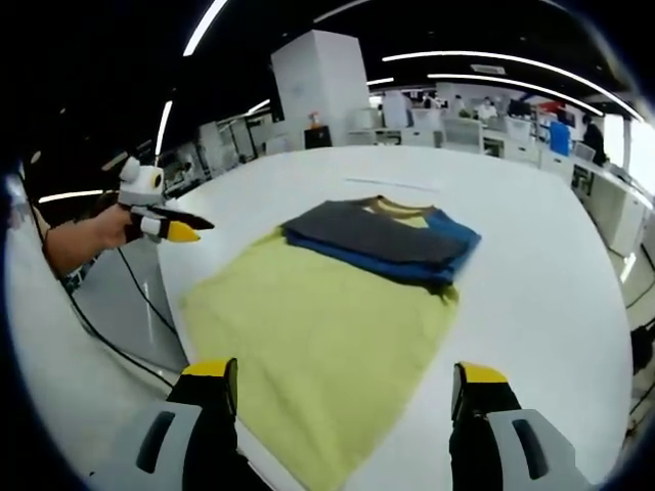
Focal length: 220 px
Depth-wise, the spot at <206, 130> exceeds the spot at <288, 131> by 112.8 centimetres.
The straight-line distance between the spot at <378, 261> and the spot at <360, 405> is 18.3 centimetres.
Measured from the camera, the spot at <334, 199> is 50.6 centimetres away.
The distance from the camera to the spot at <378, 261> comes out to 28.4 centimetres.
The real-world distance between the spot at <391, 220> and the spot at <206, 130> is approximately 621.7 centimetres.
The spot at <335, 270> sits 29.3 centimetres from the camera.
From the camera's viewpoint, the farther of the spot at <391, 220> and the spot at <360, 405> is the spot at <391, 220>.
